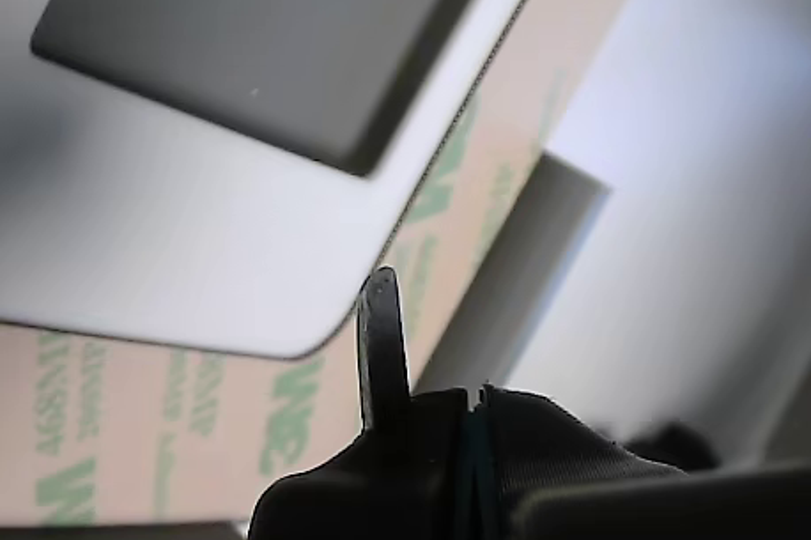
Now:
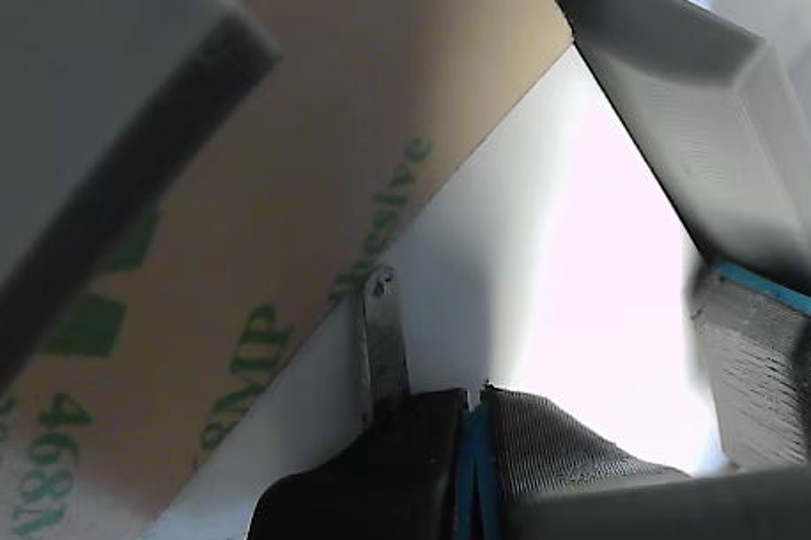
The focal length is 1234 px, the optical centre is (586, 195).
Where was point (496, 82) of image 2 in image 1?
out of view
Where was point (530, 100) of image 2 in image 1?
out of view
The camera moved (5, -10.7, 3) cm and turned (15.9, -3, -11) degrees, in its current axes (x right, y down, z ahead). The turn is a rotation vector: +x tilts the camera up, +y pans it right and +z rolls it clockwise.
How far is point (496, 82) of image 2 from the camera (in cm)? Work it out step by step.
In image 1: out of view, so can't triangulate
Depth by eye ≈ 11.0 cm
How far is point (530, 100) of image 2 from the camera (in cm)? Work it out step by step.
In image 1: out of view, so can't triangulate
Depth by eye ≈ 11.5 cm
